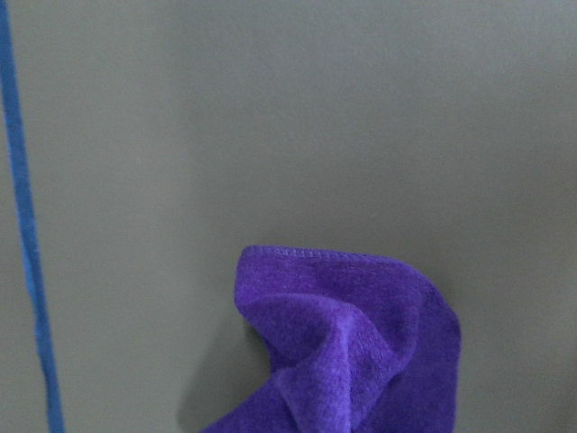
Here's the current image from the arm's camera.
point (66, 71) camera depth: 23.4 cm
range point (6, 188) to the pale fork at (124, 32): pale fork not visible
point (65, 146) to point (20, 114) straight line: 3.3 cm
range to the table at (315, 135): 22.4 cm
